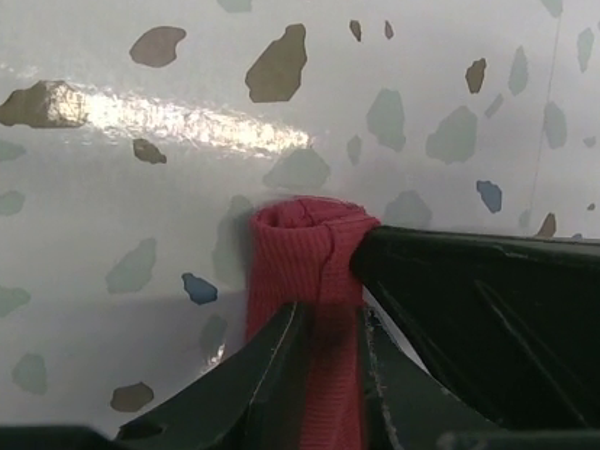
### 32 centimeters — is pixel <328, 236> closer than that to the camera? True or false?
True

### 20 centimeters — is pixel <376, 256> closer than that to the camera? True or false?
True

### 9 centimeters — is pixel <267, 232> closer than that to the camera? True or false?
False

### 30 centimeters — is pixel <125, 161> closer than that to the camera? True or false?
True

